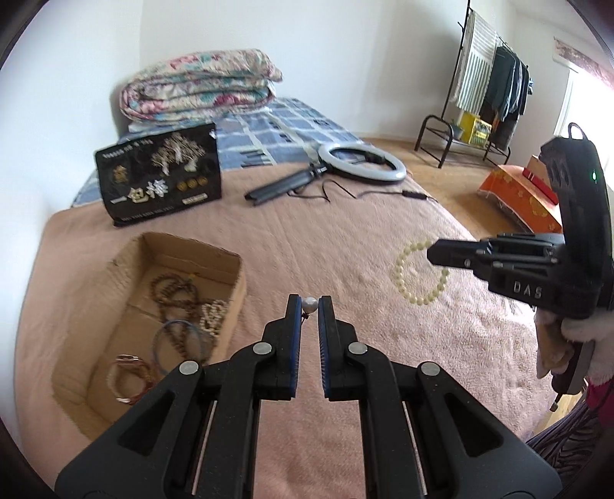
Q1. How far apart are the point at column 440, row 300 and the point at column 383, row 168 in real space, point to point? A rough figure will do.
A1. 43cm

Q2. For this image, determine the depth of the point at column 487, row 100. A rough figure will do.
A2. 142cm

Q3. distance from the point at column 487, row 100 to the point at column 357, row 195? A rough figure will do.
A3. 219cm

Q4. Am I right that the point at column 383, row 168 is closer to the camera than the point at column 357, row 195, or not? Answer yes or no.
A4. no

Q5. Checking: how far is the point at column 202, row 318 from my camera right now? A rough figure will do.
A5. 25cm

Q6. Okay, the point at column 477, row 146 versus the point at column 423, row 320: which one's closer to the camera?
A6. the point at column 423, row 320

